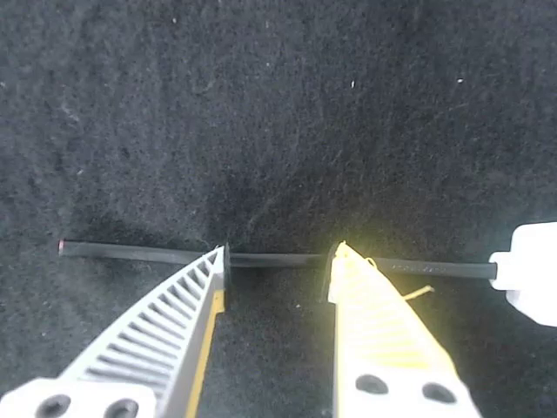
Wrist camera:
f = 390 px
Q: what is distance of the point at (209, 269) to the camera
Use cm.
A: 10.5 cm
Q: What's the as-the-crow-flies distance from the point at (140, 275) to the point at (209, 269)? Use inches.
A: 1.2 in
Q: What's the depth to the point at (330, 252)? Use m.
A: 0.121 m
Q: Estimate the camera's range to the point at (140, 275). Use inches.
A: 4.8 in
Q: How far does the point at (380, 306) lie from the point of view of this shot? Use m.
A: 0.097 m
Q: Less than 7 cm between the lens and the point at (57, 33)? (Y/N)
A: N
